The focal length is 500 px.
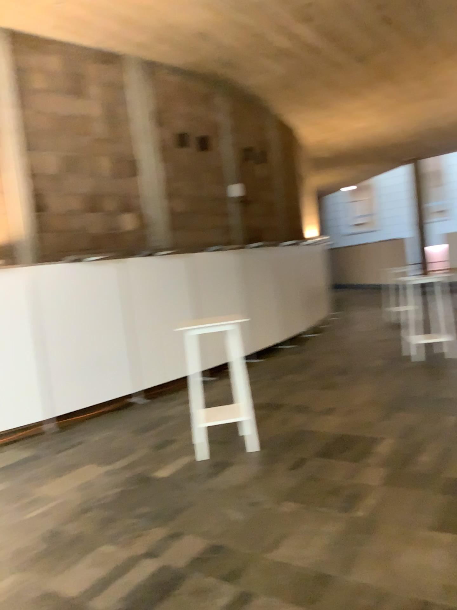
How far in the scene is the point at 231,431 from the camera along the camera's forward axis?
4914 mm

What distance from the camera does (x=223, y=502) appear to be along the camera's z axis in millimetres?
3461

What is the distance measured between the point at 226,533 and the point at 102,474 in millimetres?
1570

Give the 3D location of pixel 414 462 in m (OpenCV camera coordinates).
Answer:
(1.39, 1.22, 3.76)

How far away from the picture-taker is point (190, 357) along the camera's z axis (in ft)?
13.9

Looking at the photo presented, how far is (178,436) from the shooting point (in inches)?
196

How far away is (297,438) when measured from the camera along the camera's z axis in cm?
448

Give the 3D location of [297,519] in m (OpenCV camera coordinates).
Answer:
(0.44, 1.37, 3.13)

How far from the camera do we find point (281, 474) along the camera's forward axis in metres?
3.81

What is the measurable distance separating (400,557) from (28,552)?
2.21m

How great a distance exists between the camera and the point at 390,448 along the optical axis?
4.05m

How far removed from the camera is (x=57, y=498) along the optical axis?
3875 mm

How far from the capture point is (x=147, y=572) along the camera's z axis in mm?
2779

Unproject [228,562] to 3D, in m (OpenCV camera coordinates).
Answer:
(0.01, 1.45, 2.77)
